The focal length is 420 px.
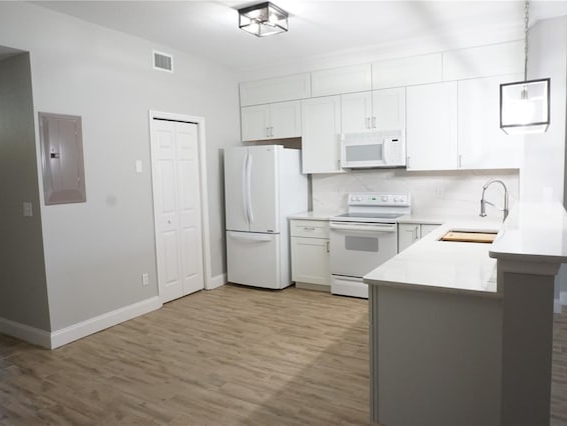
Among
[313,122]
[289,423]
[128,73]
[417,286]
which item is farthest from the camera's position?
[313,122]

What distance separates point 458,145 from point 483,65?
2.51 feet

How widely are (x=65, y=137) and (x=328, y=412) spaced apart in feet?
9.47

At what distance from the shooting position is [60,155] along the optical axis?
3.43 meters

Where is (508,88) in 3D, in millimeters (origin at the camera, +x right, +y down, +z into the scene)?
(1397, -771, 2632)

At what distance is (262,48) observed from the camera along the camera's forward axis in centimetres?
448

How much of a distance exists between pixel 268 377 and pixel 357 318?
4.35 ft

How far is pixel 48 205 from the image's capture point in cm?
335

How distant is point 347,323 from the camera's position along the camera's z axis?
3.79m

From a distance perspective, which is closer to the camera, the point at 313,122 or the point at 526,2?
the point at 526,2

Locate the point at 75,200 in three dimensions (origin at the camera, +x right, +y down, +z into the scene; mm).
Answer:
(-1739, -104, 3527)

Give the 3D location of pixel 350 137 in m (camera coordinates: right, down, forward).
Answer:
(0.75, -0.84, 4.70)

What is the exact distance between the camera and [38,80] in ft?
10.7

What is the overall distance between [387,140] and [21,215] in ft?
11.5

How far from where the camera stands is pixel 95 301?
3.72m

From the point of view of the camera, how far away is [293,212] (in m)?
5.10

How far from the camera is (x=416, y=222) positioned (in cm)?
415

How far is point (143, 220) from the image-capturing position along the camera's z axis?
414 centimetres

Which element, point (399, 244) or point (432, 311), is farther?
point (399, 244)

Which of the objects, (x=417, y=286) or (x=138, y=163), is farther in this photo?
(x=138, y=163)

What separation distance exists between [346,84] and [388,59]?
51cm

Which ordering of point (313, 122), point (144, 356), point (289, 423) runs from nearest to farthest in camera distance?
point (289, 423)
point (144, 356)
point (313, 122)

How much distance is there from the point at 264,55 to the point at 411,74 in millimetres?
1623
